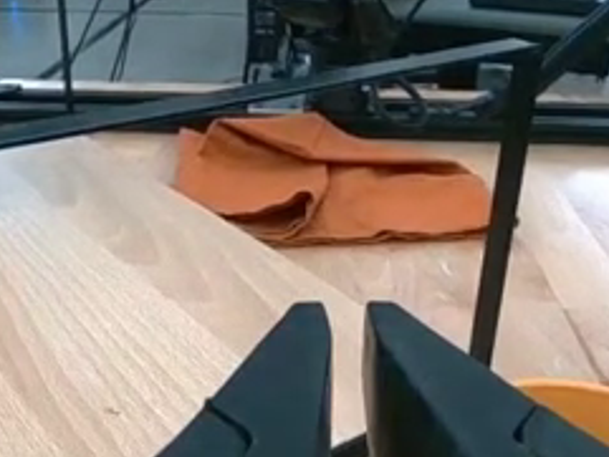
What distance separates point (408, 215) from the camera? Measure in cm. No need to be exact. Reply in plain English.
Point (408, 215) lies at roughly 60 centimeters from the camera.

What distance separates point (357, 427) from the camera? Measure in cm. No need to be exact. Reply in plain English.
Point (357, 427) lies at roughly 31 centimeters from the camera.

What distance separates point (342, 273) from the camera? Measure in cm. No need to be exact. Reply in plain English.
Point (342, 273) lies at roughly 52 centimeters from the camera.

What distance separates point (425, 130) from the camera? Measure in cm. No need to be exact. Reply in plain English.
Point (425, 130) lies at roughly 77 centimeters from the camera.

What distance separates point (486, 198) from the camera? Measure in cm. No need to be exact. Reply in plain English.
Point (486, 198) lies at roughly 62 centimeters from the camera.

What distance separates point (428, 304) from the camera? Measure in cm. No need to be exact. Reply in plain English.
Point (428, 304) lies at roughly 49 centimeters from the camera.

